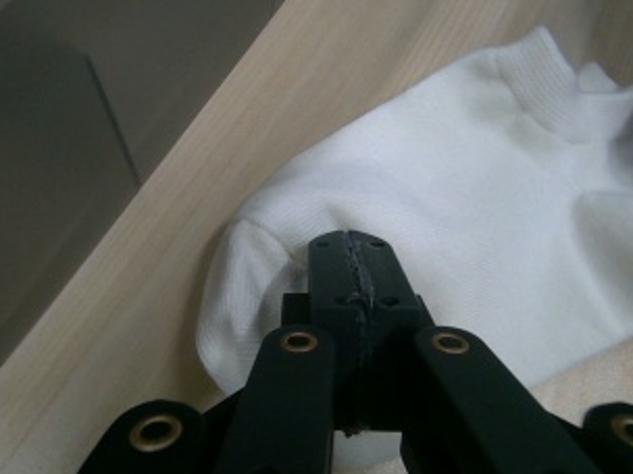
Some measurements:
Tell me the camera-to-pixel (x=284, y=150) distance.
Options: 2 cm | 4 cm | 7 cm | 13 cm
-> 13 cm
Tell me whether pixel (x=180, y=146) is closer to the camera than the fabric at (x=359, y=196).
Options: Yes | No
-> No
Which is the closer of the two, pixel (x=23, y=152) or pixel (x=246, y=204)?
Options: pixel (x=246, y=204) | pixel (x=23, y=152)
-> pixel (x=23, y=152)
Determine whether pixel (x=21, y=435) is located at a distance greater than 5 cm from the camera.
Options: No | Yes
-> Yes
